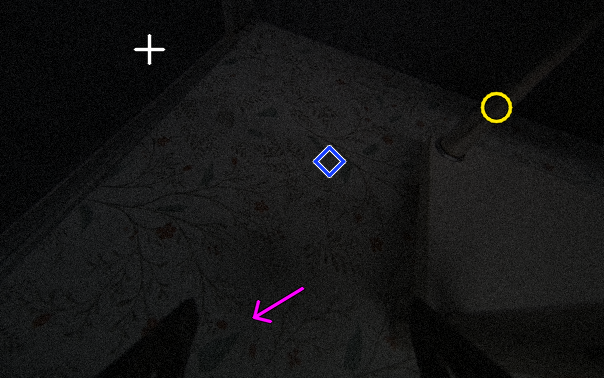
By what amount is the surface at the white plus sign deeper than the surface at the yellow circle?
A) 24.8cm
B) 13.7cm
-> B
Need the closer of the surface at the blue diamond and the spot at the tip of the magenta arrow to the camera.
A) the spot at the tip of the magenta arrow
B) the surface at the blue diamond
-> A
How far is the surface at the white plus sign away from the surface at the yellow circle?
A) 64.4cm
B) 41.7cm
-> B
